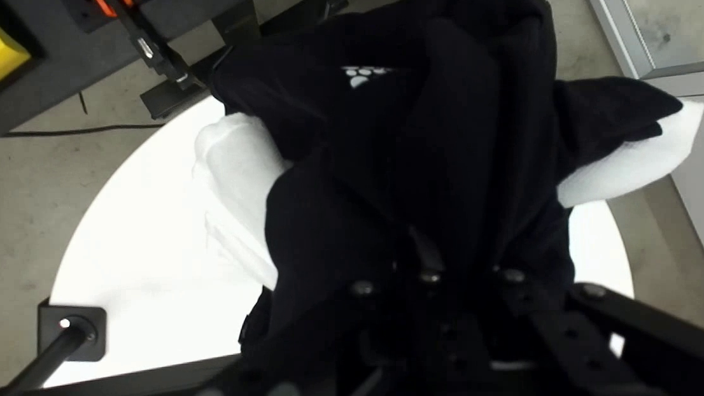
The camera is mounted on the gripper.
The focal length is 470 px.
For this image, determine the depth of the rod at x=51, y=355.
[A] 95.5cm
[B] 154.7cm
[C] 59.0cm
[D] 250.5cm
C
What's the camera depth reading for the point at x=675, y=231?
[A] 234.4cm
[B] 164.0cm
B
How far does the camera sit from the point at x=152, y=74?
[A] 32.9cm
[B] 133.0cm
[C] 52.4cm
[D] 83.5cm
B
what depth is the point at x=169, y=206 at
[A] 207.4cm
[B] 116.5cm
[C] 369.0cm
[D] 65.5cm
D
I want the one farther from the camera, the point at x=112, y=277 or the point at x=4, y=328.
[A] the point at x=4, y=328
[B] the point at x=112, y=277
A
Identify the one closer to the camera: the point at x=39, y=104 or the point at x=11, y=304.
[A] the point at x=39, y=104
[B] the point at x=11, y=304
A
